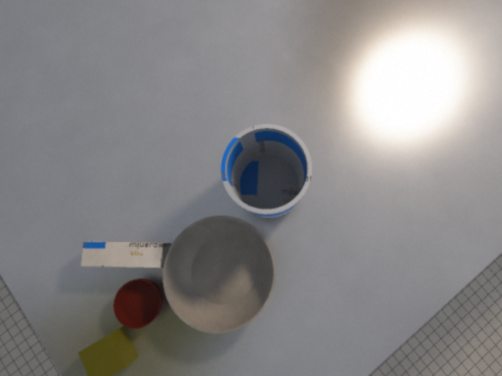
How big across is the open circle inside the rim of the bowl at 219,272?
4 inches

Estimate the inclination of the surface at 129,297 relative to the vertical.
90°

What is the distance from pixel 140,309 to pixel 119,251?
3 inches

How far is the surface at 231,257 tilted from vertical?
90°

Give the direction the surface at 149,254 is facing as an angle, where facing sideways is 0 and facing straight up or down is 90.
90°

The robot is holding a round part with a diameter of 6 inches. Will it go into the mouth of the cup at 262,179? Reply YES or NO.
NO

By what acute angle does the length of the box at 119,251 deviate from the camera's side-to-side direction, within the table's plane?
2°

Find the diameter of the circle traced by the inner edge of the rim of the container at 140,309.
2 inches

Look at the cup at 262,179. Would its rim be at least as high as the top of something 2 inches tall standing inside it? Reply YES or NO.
YES

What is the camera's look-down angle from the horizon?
82°

